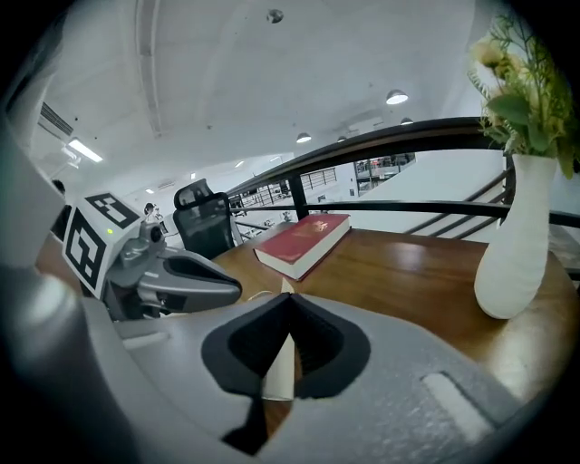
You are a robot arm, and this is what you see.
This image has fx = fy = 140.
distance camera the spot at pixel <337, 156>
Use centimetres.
42.9 centimetres.
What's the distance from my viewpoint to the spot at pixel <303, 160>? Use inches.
21.3 inches.
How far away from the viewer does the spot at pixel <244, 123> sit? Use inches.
124.9 inches.
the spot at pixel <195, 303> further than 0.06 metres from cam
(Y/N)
Y.
